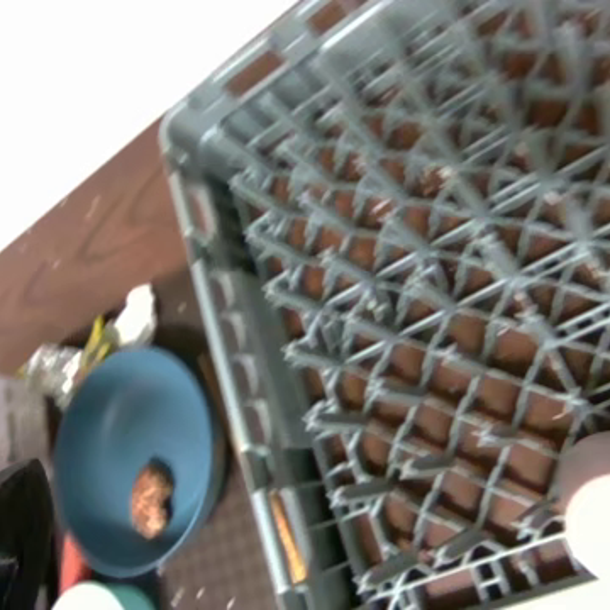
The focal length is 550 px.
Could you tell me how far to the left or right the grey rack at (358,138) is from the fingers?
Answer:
Maybe 10 millimetres right.
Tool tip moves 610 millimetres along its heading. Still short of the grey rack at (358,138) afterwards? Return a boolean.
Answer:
false
